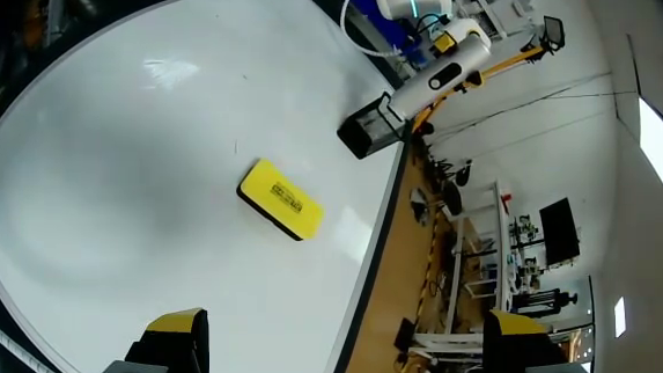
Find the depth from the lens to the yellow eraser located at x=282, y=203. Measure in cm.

29.0 centimetres

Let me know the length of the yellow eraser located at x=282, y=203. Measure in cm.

11.1 centimetres

